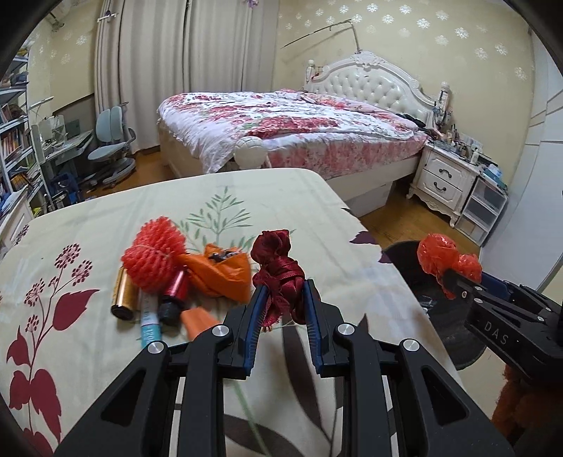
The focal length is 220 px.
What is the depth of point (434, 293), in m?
0.38
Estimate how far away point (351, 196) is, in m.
1.11
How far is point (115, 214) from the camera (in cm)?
27.4
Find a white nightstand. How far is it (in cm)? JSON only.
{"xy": [444, 180], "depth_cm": 135.5}
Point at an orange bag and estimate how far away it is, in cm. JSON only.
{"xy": [215, 278], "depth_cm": 16.9}
